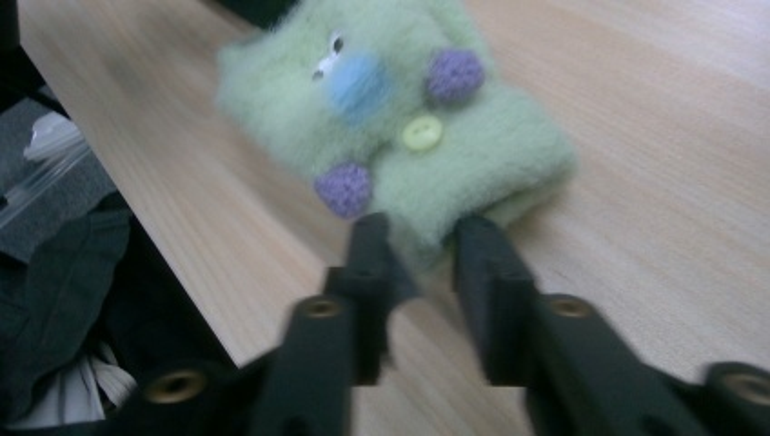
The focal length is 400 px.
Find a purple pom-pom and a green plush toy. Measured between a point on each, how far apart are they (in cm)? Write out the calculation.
Purple pom-pom: at (456, 75), depth ≈ 8.9 cm
Green plush toy: at (364, 91), depth ≈ 10.8 cm
Difference in the image plane ≈ 2.2 cm
Depth difference = 10.8 − 8.9 = 1.9 cm
Total distance = √(difference in the image plane² + depth difference²) = √(2.2² + 1.9²) = 2.9 cm
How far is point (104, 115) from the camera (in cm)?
20.7
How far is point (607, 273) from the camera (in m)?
0.121
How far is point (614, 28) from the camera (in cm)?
15.8
